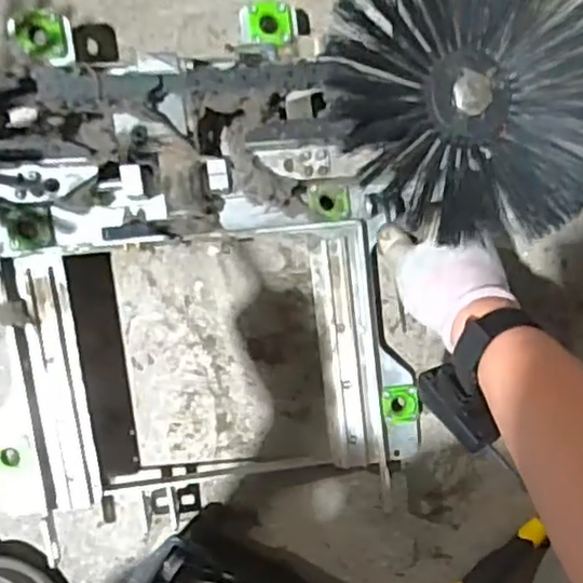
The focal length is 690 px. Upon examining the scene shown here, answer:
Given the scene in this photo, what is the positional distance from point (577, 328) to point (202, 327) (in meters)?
0.337

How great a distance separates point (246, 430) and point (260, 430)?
0.043 ft

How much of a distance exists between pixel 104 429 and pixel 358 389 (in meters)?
0.241

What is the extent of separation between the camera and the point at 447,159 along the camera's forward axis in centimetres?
52.5

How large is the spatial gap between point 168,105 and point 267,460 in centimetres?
31.3

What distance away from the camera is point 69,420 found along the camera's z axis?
1.898 ft

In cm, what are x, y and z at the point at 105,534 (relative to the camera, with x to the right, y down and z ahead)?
(-17.7, 23.2, 64.6)

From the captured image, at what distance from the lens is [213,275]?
25.26 inches

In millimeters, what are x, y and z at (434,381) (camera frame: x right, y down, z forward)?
(105, 67, 498)

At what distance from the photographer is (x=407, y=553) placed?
0.620m

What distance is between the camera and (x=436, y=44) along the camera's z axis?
52.1 cm

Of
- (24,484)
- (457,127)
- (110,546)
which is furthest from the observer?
(110,546)

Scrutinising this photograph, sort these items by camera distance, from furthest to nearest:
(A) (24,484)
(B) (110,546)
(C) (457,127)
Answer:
(B) (110,546)
(A) (24,484)
(C) (457,127)

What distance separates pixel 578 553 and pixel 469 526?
0.901 feet

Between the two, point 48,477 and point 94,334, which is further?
point 94,334

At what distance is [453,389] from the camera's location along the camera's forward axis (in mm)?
485

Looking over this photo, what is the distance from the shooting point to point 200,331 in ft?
2.103

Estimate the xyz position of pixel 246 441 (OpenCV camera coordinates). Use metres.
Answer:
(-0.042, 0.141, 0.640)

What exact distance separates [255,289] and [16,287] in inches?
7.67

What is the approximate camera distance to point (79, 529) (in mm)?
645

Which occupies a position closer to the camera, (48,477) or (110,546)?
(48,477)

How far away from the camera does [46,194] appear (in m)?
0.536

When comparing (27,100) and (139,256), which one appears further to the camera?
(139,256)
